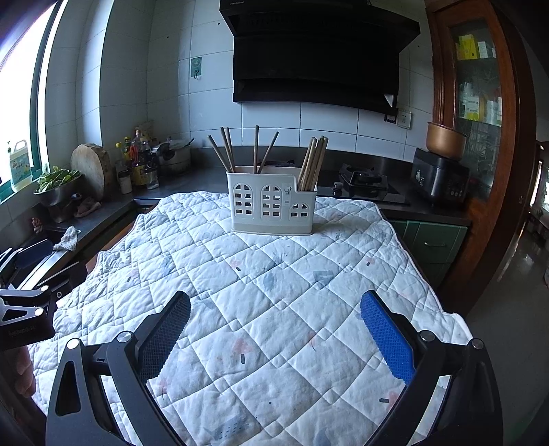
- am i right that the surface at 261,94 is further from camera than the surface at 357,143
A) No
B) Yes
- A
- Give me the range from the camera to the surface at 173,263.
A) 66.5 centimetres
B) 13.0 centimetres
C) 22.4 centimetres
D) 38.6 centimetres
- D
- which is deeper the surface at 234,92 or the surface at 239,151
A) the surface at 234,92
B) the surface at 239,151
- B
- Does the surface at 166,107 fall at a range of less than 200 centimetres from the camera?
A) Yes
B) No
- A
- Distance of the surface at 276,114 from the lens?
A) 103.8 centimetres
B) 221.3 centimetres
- A
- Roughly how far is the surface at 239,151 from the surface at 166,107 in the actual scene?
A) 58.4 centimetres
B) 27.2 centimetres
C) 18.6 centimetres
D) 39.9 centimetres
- A
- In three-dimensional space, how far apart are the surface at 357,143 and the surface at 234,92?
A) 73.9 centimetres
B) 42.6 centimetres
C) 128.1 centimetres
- A
